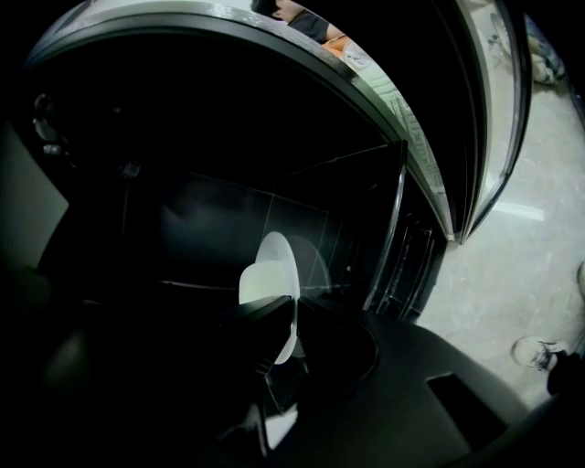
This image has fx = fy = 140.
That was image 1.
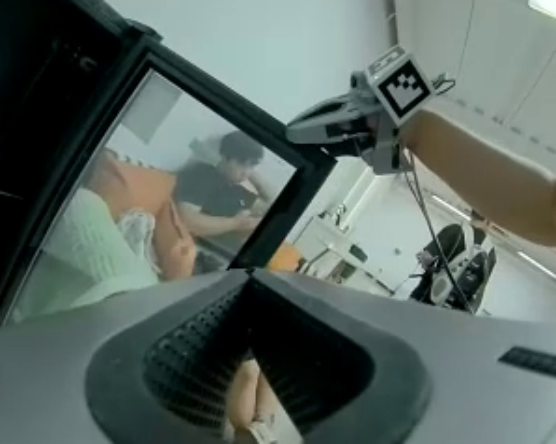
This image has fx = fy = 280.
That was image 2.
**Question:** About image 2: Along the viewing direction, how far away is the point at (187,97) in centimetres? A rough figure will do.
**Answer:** Approximately 43 cm

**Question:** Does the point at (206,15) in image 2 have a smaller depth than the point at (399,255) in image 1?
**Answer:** No

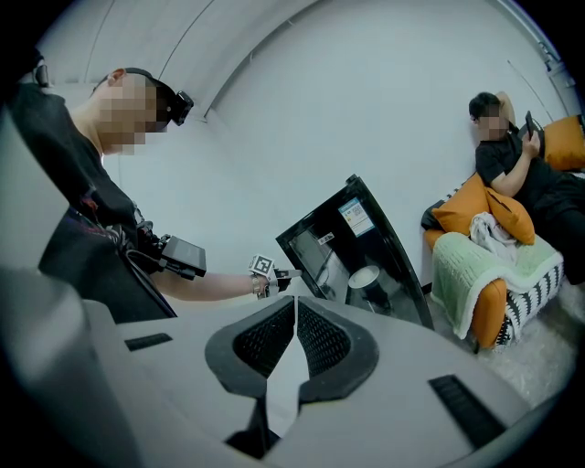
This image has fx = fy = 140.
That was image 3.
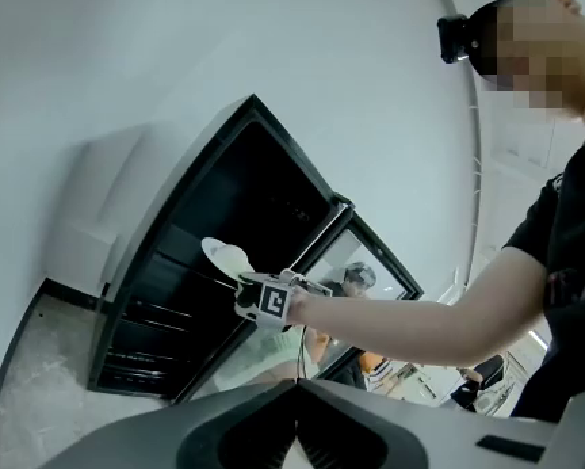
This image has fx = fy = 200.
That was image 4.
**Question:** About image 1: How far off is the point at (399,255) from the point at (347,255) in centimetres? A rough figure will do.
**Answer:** Approximately 26 cm

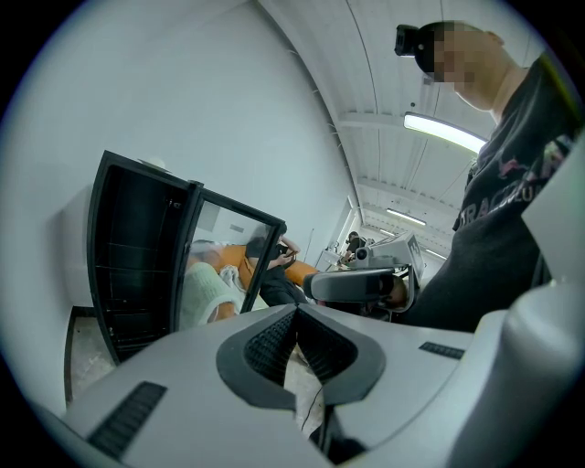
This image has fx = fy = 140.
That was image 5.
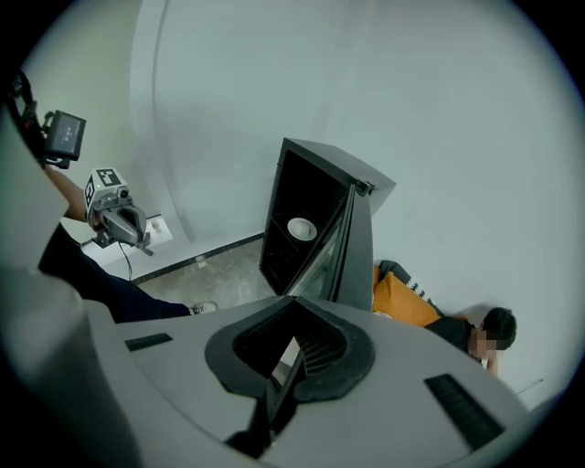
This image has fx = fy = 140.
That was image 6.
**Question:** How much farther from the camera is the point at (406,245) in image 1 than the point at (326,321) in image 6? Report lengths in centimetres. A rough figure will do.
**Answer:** 43 cm

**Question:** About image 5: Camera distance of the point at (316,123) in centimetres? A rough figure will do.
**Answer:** Approximately 156 cm

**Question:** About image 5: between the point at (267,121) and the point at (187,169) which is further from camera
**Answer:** The point at (267,121)

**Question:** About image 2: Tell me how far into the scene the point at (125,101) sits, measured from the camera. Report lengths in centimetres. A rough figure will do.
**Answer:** Approximately 40 cm

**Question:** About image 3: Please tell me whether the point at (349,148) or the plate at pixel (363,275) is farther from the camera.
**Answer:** The point at (349,148)

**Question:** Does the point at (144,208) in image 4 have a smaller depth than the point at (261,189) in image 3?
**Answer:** Yes

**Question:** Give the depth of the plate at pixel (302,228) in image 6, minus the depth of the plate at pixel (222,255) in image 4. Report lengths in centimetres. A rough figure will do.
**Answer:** 29 cm

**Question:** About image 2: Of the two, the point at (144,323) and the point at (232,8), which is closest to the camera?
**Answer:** The point at (144,323)

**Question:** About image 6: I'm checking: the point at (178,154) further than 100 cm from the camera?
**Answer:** No

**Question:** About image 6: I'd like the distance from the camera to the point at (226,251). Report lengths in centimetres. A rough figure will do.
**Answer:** Approximately 126 cm

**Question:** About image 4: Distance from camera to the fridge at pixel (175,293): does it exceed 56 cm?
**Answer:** Yes

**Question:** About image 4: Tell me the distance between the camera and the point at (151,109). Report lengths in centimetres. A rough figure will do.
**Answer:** Approximately 63 cm

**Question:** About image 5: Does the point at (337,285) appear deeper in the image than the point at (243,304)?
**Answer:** No

